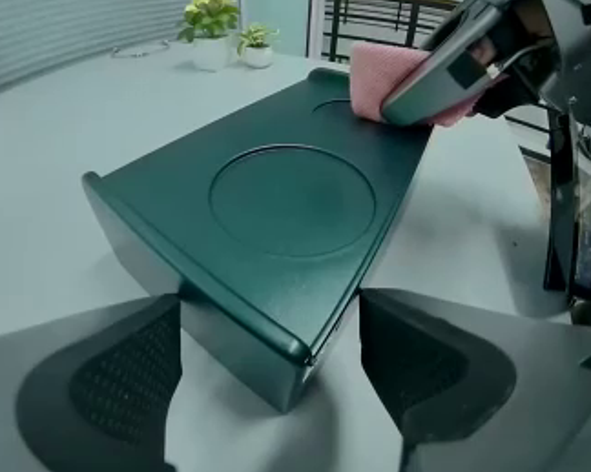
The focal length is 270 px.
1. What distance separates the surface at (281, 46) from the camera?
The camera is 146 centimeters from the surface at (281, 46).
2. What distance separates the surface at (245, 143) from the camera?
The camera is 16 centimeters from the surface at (245, 143).
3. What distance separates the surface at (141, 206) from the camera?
The camera is 12 centimeters from the surface at (141, 206).
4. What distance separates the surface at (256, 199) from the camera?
The camera is 13 centimeters from the surface at (256, 199).
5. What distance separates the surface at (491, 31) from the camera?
The camera is 11 centimeters from the surface at (491, 31).
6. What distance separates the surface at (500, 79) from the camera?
The camera is 15 centimeters from the surface at (500, 79).
